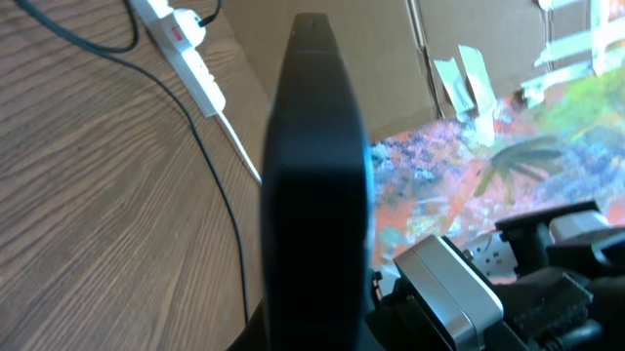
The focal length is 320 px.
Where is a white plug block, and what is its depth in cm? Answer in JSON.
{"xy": [177, 32], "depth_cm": 42.0}
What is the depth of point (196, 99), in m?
0.48
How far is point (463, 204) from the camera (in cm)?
111.3
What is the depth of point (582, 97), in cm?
91.8
